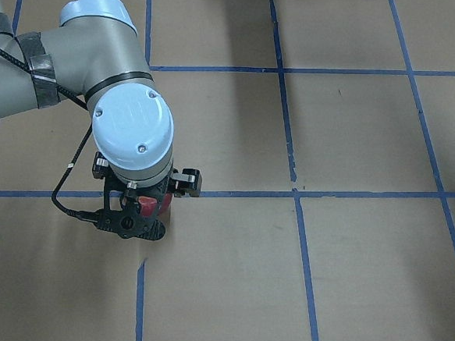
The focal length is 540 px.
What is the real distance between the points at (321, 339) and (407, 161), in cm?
32.8
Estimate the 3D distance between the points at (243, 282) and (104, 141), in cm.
39.4
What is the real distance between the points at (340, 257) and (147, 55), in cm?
47.2
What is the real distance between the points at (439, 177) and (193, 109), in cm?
42.0
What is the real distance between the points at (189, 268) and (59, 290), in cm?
18.8
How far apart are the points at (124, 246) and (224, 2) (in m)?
0.508
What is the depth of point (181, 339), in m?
0.747
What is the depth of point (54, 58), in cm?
54.5
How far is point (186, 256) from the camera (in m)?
0.805
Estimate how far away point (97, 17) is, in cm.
56.6
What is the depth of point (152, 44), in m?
0.993
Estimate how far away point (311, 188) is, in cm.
86.9
